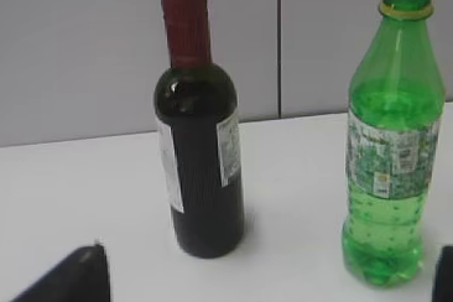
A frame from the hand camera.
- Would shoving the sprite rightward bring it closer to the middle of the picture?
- no
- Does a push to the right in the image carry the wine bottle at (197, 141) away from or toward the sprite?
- toward
